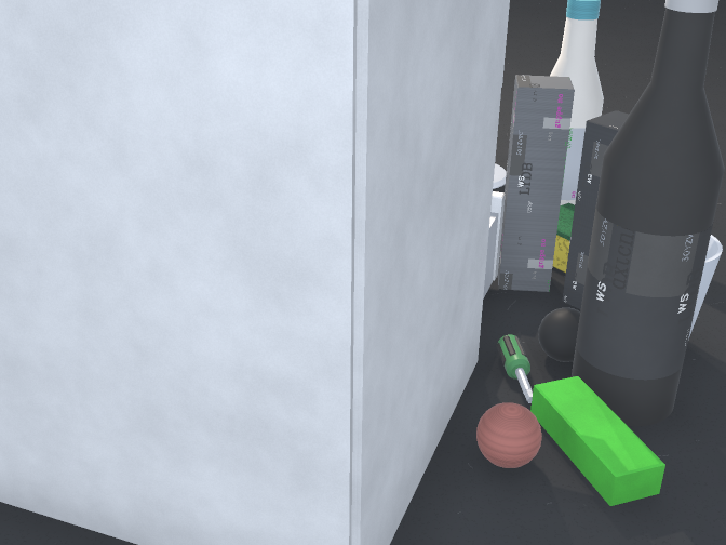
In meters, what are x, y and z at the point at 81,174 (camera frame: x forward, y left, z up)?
(0.426, 0.133, 0.046)

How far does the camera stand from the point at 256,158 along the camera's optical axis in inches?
15.24

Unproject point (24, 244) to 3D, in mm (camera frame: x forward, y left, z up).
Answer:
(459, 173, 14)

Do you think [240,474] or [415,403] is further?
[415,403]

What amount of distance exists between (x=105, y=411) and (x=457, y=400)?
270 millimetres

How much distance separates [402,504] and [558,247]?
0.37 meters

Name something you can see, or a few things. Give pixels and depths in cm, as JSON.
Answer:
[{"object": "ball", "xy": [560, 333], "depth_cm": 69.0}, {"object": "block", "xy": [597, 441], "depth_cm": 58.4}, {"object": "screwdriver", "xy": [515, 362], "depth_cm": 68.1}, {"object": "box", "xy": [534, 181], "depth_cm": 76.6}]

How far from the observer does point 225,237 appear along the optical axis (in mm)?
412

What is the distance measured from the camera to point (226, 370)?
447 millimetres

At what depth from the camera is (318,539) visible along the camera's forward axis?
1.564ft

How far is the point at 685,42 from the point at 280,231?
11.55 inches

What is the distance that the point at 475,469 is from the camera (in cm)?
59.8

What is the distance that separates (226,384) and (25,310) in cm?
12.1

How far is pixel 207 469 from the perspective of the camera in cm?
48.4

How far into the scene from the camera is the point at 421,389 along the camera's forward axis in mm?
545

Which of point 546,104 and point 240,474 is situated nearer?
point 240,474

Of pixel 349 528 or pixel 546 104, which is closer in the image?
pixel 349 528

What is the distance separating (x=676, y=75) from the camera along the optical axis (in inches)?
21.54
